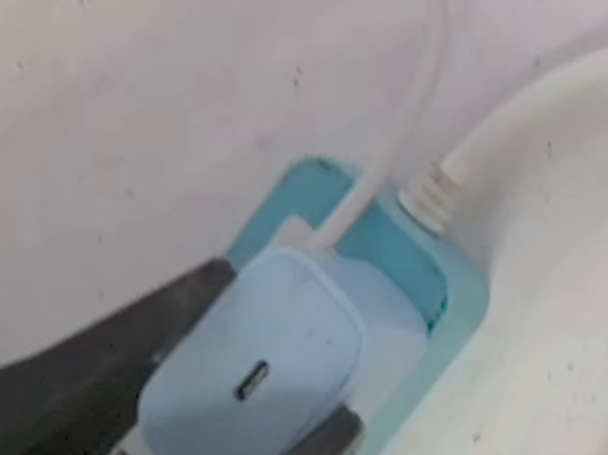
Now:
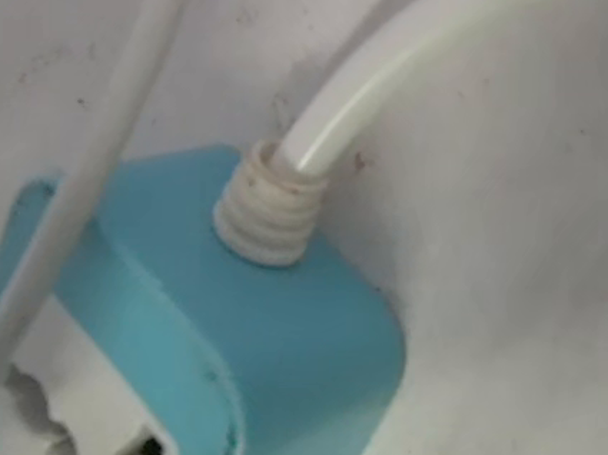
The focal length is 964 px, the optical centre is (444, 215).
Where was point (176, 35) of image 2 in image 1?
[213, 154]
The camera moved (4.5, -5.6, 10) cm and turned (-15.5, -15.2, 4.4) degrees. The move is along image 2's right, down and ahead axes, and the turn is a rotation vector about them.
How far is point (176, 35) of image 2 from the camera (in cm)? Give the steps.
In image 1: (213, 154)
Lens distortion: small, but non-square pixels can throw off triangulation
Depth ≈ 15.1 cm
